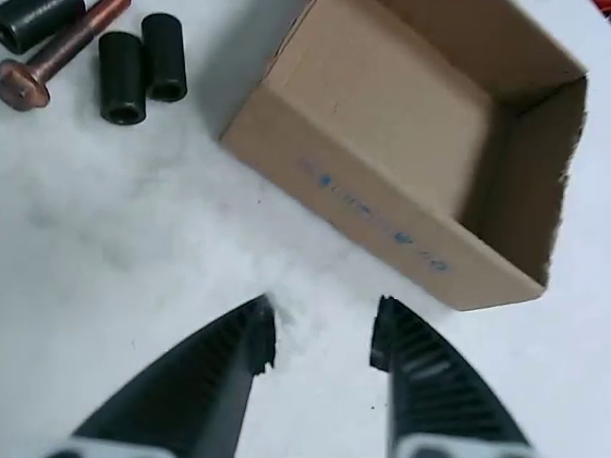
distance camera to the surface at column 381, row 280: 23.6 centimeters
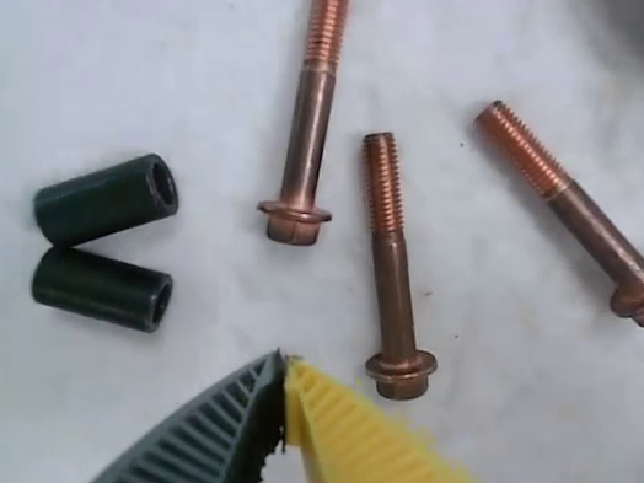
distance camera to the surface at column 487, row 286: 16.4 centimeters
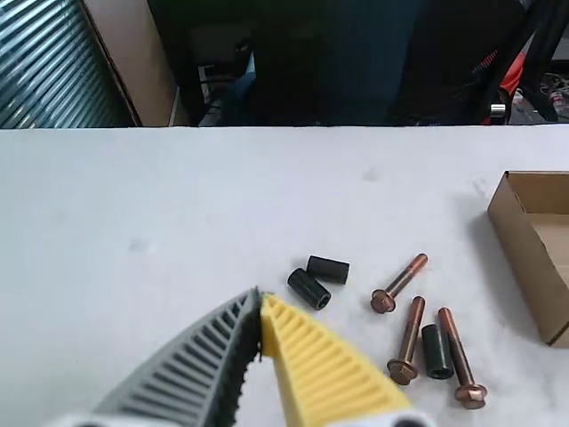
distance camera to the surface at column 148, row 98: 120.9 centimeters
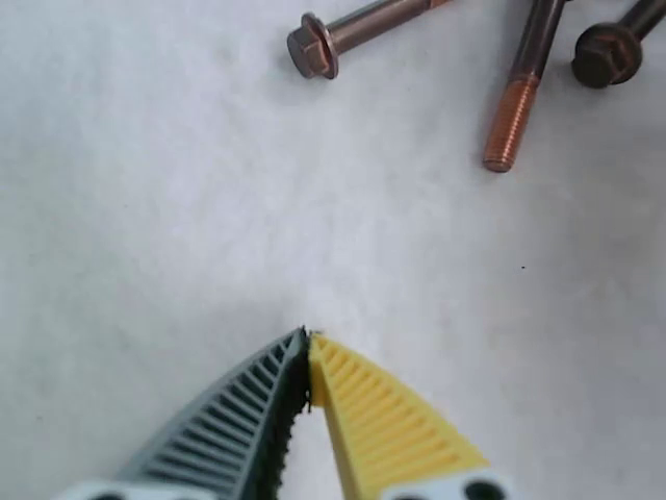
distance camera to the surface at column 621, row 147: 14.8 centimeters
